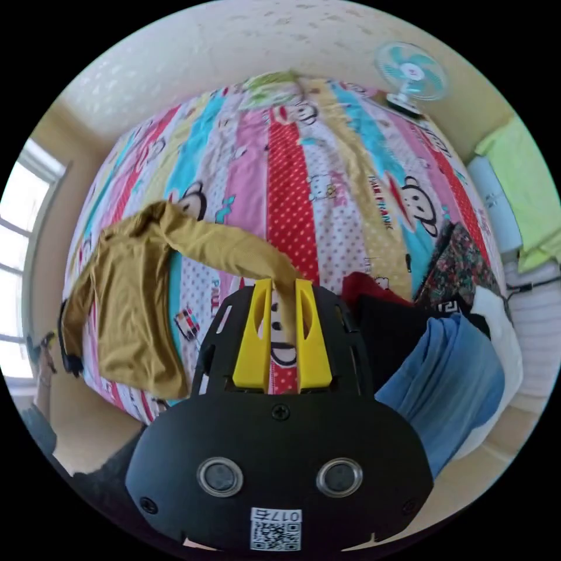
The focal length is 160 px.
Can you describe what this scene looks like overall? It is a fisheye view of a bedroom, with a black gripper with yellow fingers in the foreground. A bright striped bedspread with cartoon prints fills the middle, with a long-sleeve top spread out on the left and a pile of clothes on the right. A window lets in light at the left, and a fan with blue blades stands near the far right corner of the bed.
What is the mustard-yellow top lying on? It is lying on a bed with a colorful striped, cartoon-print cover.
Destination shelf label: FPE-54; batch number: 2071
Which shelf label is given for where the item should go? The destination shelf label is FPE-54.
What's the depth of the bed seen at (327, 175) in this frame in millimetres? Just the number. 337
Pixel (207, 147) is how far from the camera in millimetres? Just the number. 404
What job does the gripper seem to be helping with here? Sorting or folding clothes
